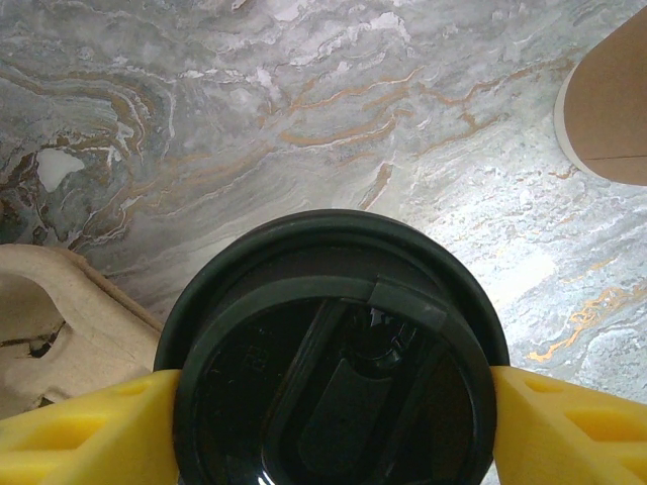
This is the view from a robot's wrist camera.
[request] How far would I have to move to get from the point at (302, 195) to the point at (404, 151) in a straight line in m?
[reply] 0.052 meters.
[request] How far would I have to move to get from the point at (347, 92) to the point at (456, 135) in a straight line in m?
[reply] 0.054 meters.
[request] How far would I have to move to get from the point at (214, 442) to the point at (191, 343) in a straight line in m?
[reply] 0.022 meters.
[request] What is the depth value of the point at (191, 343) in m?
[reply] 0.093 meters.
